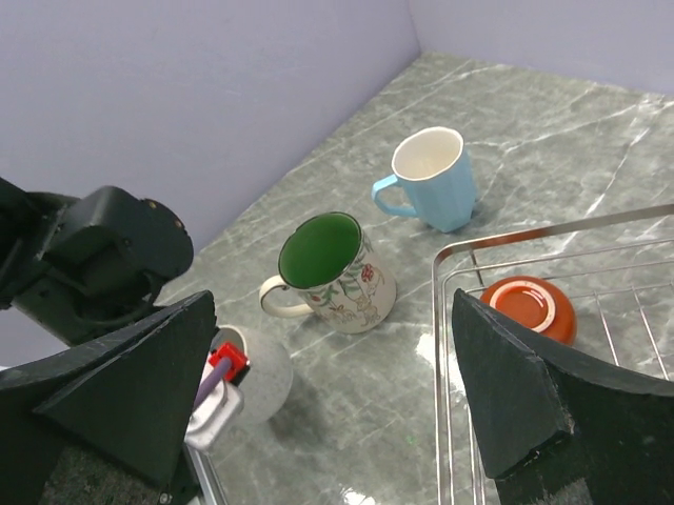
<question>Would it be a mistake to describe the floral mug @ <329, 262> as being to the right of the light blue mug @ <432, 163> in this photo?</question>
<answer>Yes.</answer>
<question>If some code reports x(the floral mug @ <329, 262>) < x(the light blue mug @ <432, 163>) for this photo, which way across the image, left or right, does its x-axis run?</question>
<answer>Right.</answer>
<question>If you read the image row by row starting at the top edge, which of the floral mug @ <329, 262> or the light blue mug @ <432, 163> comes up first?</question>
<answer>The light blue mug.</answer>
